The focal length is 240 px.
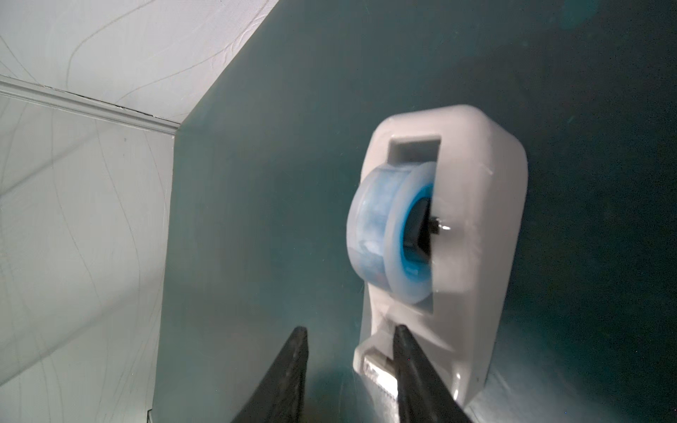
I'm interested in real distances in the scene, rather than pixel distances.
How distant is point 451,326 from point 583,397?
0.06 meters

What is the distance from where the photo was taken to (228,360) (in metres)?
0.31

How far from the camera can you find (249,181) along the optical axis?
12.47 inches

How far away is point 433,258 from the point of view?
0.292 ft

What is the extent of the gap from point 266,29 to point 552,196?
37.6 centimetres

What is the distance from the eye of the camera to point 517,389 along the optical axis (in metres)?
0.11

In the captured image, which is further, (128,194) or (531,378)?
(128,194)

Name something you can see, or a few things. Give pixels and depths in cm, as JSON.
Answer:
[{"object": "white tape dispenser", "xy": [476, 219], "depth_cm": 8.0}, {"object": "blue-cored tape roll", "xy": [380, 227], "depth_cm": 8.4}]

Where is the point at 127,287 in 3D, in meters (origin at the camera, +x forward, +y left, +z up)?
(0.603, 0.547, -0.191)

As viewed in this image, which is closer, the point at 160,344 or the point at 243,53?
the point at 243,53

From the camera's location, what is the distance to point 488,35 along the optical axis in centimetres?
12.9

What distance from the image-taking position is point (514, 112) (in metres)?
0.12

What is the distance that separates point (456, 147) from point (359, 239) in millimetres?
45

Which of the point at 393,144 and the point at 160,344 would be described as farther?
the point at 160,344

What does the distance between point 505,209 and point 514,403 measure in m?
0.09

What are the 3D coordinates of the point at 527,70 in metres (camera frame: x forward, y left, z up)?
(0.115, -0.090, 0.062)

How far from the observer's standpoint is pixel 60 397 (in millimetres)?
516

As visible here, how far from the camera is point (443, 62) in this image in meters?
0.14
